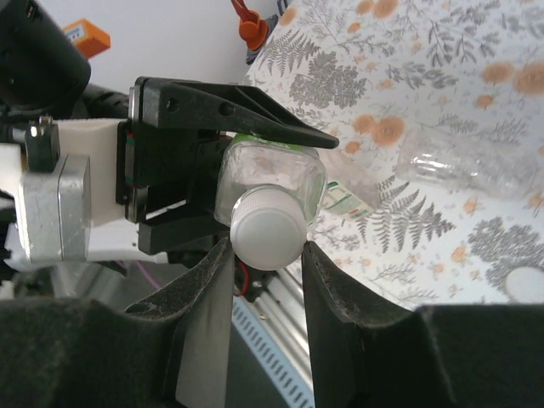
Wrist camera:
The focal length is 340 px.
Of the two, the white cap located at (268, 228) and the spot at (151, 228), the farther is the spot at (151, 228).
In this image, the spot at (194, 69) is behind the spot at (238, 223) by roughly 22.4 inches.
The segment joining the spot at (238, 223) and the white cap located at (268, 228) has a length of 0.5 inches.
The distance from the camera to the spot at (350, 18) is 22.6 inches.
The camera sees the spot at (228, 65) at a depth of 29.7 inches.
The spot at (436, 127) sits 17.1 inches from the camera.
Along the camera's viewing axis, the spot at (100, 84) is 24.4 inches out.
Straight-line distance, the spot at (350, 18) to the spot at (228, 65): 11.7 inches.
